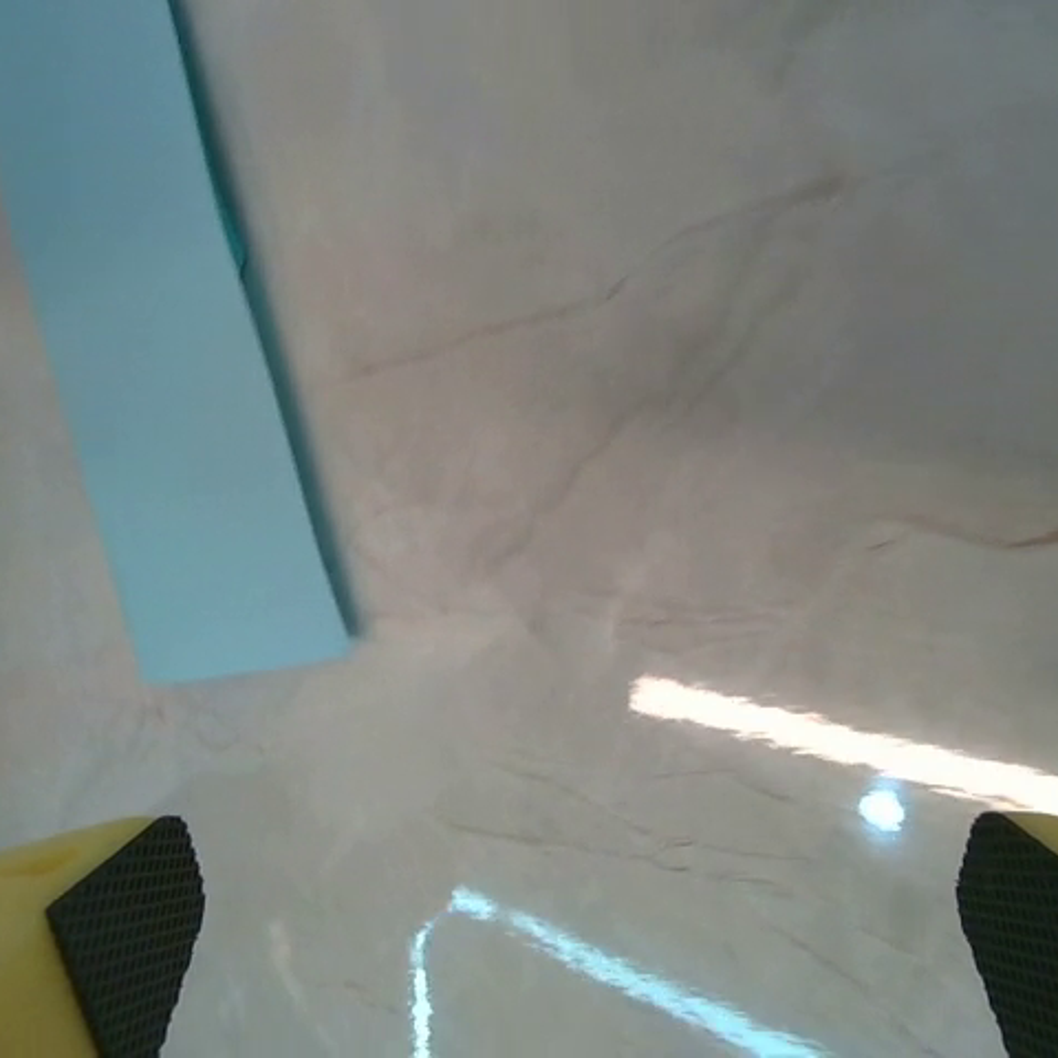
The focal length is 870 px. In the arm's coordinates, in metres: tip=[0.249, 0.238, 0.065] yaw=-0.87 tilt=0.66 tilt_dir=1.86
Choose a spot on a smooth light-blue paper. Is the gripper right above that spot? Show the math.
Smooth light-blue paper: at (78, 87)
Where the gripper would land: (779, 695)
Offset right in the image ≈ -0.188 m
Offset up in the image ≈ 0.120 m
Image right, in the arm's axes = (cos(yaw), sin(yaw)) = (cos(-0.87), sin(-0.87)) = (0.645, -0.764)
Image up, in the arm's axes = (-sin(yaw), cos(yaw)) = (0.764, 0.645)
Move = offset right × image right + offset up × image up = -0.188 × (0.645, -0.764) + 0.120 × (0.764, 0.645) = (-0.030, 0.221) m
Goal = tip + move = (0.249, 0.238) + (-0.030, 0.221) = (0.219, 0.459) m
Distance to move = √((-0.030)² + 0.221²) = 0.223 m
Lined up (within 0.02 m)? 0.223 ≥ 0.02, so no
